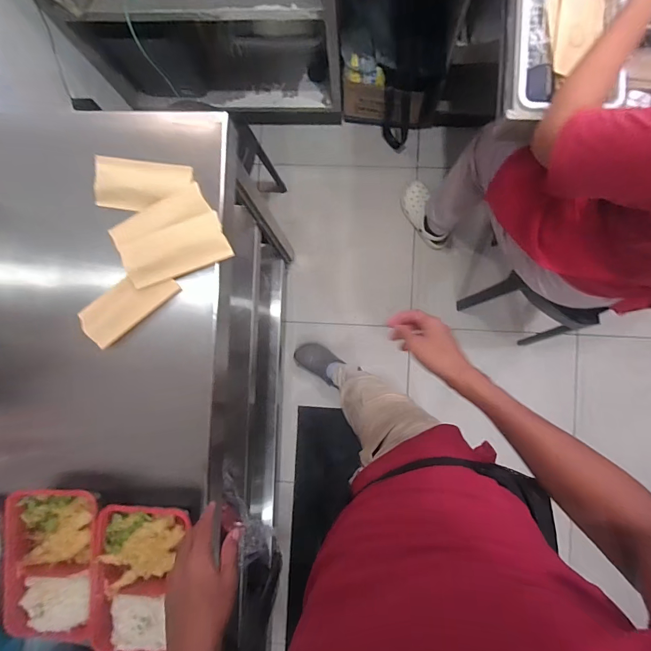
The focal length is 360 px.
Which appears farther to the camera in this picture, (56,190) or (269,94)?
(269,94)

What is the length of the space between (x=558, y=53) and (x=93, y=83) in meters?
1.294

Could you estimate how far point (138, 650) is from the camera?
1.689 feet

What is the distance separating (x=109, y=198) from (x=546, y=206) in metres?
0.799

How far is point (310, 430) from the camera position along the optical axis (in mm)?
1239

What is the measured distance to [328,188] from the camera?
139.7 centimetres

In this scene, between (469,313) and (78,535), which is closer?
(78,535)

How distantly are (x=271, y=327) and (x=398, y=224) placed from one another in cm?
60.7

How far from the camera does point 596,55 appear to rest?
54.4 cm

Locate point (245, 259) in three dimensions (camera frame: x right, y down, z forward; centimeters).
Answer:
(-19.0, -15.4, 88.4)

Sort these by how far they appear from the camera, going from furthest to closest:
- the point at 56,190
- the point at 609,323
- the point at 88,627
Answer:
the point at 609,323, the point at 56,190, the point at 88,627

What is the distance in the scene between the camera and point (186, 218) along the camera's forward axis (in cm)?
58.3

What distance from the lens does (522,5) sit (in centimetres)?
62.1

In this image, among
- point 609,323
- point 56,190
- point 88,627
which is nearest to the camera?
point 88,627

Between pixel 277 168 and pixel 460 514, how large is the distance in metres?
1.341

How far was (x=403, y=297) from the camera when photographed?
1328mm

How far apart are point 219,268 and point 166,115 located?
294 mm

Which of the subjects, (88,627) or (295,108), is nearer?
(88,627)

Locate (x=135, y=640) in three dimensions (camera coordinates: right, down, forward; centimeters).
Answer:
(-27.8, 46.3, 51.9)

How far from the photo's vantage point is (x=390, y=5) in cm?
110.5

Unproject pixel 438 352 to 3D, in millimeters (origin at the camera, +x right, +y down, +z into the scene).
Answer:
(143, 36, 454)

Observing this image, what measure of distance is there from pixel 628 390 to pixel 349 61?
1426mm

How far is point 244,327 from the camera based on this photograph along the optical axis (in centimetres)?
89.0
